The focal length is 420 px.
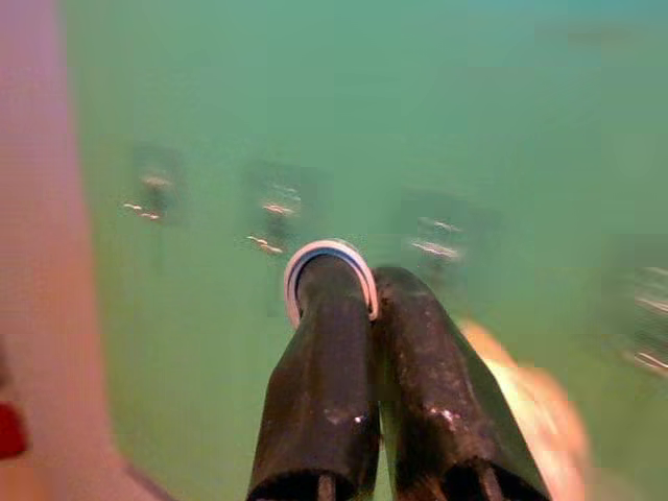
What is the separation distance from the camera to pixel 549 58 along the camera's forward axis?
0.145 meters

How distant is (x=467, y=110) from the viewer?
0.164 metres

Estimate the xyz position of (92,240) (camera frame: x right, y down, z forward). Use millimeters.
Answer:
(-192, -5, 346)

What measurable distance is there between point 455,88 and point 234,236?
147 mm

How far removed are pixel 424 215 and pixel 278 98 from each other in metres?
0.093

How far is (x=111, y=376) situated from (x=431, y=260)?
1.130 feet

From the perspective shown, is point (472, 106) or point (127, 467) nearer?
point (472, 106)

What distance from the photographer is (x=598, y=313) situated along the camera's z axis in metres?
0.155

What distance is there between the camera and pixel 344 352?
0.212ft

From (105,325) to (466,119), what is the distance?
346 millimetres

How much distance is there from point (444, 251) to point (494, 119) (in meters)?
0.056

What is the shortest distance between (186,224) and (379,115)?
0.491 ft

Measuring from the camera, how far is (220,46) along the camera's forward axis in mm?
220

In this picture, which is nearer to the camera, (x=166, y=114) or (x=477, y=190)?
(x=477, y=190)

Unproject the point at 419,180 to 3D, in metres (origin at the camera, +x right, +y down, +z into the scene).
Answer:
(0.038, -0.028, 0.181)

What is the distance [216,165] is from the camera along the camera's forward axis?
0.244 metres

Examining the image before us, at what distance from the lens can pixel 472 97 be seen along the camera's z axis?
16.2 centimetres

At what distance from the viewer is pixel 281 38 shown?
200 millimetres

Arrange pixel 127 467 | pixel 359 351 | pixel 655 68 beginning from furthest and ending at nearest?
pixel 127 467, pixel 655 68, pixel 359 351

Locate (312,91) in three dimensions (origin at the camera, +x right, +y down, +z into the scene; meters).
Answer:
(-0.008, -0.072, 0.198)

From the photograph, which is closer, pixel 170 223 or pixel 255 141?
pixel 255 141

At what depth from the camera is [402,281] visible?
0.084 m

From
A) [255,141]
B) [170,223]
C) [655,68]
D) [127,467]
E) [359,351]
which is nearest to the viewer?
[359,351]
